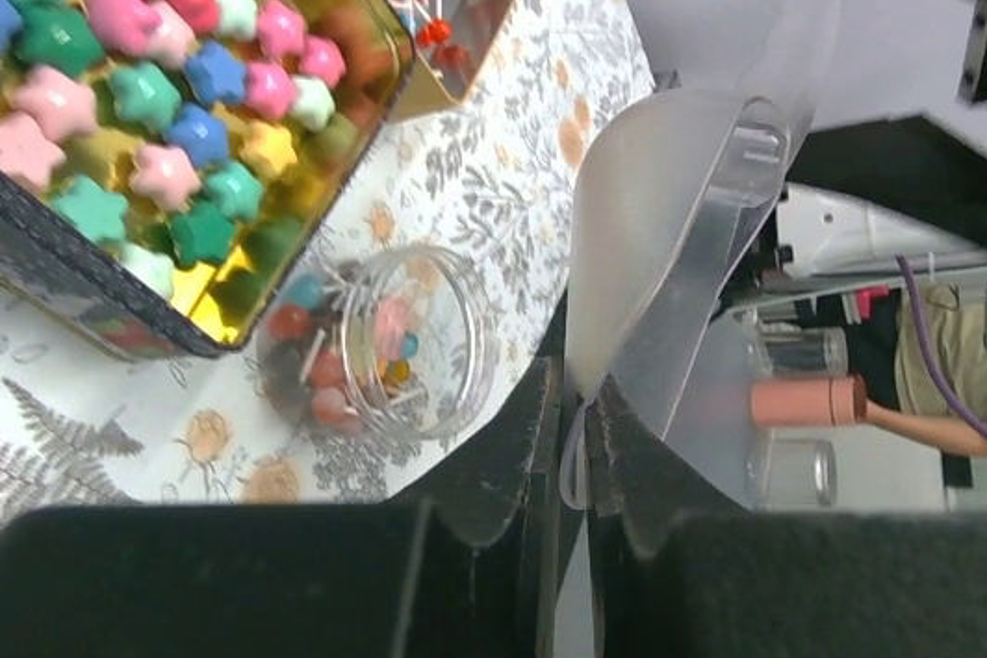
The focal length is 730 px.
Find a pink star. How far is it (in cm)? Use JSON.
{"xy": [60, 104], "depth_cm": 22.3}
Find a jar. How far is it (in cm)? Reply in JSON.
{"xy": [377, 345], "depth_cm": 32.3}
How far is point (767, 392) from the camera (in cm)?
98.9
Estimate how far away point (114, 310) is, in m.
0.213
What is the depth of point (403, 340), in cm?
33.8
